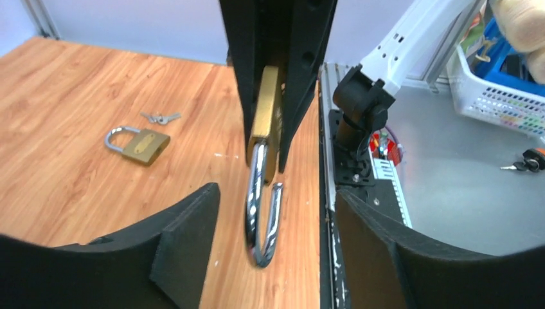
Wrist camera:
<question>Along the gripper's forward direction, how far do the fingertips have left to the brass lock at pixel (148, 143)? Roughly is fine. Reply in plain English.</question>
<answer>Estimated 23 cm.</answer>
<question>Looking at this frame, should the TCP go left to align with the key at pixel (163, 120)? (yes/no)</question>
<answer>yes</answer>
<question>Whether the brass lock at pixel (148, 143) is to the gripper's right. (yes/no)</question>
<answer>no</answer>
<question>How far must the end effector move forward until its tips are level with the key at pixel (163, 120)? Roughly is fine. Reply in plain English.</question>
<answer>Something like 30 cm.</answer>
